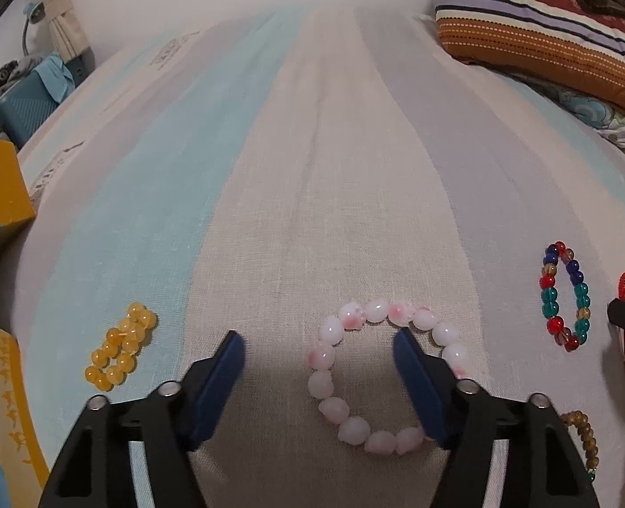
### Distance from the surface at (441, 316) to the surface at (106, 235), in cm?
approx. 22.9 centimetres

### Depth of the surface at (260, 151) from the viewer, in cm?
approx. 20.2 centimetres

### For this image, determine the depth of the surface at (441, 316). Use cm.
approx. 11.7 centimetres

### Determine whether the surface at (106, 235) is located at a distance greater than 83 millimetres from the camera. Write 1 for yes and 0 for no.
1

